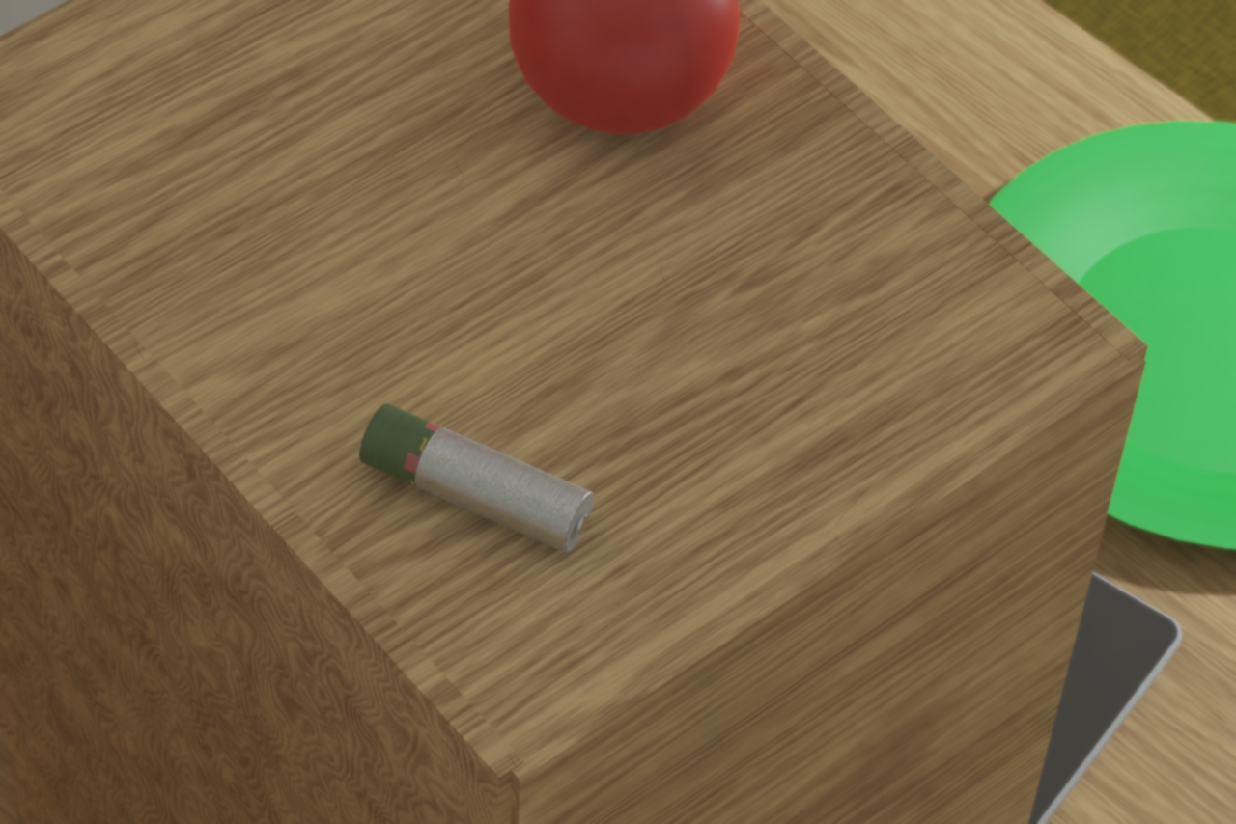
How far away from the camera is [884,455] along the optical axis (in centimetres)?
100.1

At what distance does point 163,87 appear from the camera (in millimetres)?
1076

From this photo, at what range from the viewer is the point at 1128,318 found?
1662 mm

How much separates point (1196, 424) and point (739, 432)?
0.663 metres

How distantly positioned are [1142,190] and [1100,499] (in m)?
0.651

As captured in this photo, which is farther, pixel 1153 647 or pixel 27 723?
pixel 1153 647

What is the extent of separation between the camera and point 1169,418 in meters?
1.627

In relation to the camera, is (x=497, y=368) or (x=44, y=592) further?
(x=44, y=592)

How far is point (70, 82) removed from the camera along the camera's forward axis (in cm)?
107.6

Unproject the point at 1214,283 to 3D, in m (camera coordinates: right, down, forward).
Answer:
(0.284, -0.061, 1.677)

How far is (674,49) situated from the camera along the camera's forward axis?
1.028m

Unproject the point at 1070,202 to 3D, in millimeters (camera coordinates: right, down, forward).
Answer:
(218, -101, 1692)

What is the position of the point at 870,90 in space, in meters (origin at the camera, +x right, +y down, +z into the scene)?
(0.126, -0.160, 1.750)

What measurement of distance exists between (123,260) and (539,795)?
0.695 feet

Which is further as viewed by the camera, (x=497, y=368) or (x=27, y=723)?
(x=27, y=723)

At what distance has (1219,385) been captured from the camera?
1.639 m

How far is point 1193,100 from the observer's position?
2.652 metres

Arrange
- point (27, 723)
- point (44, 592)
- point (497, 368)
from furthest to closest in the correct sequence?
1. point (27, 723)
2. point (44, 592)
3. point (497, 368)

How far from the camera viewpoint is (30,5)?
4.297 feet

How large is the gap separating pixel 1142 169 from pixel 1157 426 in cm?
15.0

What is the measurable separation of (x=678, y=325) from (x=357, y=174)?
11.1 cm

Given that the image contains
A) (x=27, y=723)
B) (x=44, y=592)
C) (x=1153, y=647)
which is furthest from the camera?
(x=1153, y=647)

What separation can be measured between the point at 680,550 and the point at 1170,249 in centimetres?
76.2
